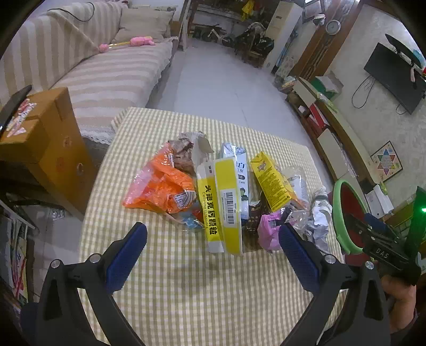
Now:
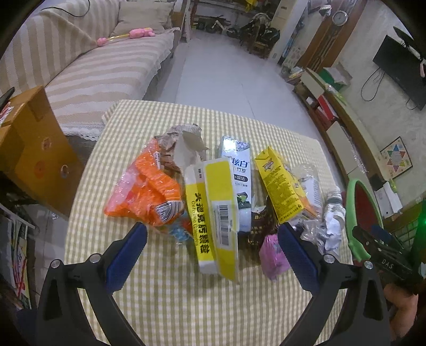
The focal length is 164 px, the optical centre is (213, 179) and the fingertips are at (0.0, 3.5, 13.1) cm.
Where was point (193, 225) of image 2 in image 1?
[204, 211]
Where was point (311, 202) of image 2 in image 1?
[299, 197]
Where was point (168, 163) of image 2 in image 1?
[178, 164]
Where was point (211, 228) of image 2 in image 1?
[218, 213]
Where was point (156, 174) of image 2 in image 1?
[173, 171]
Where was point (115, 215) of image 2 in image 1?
[132, 207]
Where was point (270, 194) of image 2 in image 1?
[264, 189]
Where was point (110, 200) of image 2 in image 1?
[128, 194]
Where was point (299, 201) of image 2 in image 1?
[288, 193]
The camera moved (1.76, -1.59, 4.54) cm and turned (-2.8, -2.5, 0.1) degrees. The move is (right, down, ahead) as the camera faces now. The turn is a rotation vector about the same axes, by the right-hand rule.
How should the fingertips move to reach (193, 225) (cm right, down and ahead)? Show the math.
In image 1: (204, 211)
Lens distortion: small
With the camera's turn undone = (204, 211) rotated by (2.8, 2.5, -0.1) degrees = (211, 203)
Shift in y = 203 - 225 = -22 px
Pixels from centre = 203 - 179 = 24 px
Depth = (focal length * move down - pixels from centre * move ahead) / shift = (164 * (-1.59) - 24 * 4.54) / (-22) = (-260.76 - 108.96) / (-22) = -369.72 / (-22) = 16.8 cm
Right of the camera ~ -2.1 cm
Down from the camera ~ 4.9 cm
From the fingertips = (right, down, depth) - fingertips = (-2.1, 4.9, 16.8) - (0.0, 3.5, 13.1) = (-2.1, 1.4, 3.7) cm
If I closed now, would that point be between the fingertips? no
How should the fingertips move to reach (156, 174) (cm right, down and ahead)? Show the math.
In image 1: (173, 171)
Lens distortion: small
With the camera's turn undone = (173, 171) rotated by (2.8, 2.5, -0.1) degrees = (180, 163)
Shift in x = 180 - 156 = 24 px
Pixels from centre = 180 - 213 = -33 px
Depth = (focal length * move right - pixels from centre * move ahead) / shift = (164 * 1.76 - (-33) * 4.54) / 24 = (288.64 - (-149.82)) / 24 = 438.46 / 24 = 18.3 cm
Right of the camera ~ -6.6 cm
Down from the camera ~ -0.5 cm
From the fingertips = (right, down, depth) - fingertips = (-6.6, -0.5, 18.3) - (0.0, 3.5, 13.1) = (-6.6, -4.0, 5.2) cm
If I closed now, would that point be between the fingertips? no
